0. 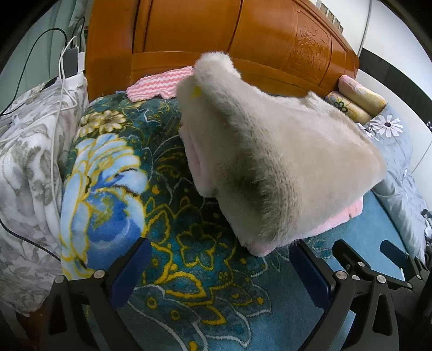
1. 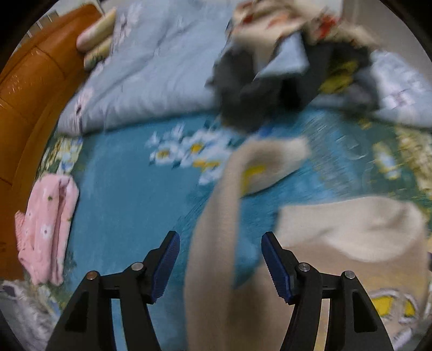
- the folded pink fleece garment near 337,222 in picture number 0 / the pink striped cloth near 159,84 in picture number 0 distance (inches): 17.4
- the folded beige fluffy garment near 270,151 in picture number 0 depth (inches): 2.8
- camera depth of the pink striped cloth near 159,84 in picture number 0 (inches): 12.5
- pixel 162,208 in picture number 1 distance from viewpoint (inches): 9.6
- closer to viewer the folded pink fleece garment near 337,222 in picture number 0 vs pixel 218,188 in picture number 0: pixel 218,188 in picture number 0
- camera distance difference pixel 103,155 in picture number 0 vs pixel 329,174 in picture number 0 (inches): 3.5
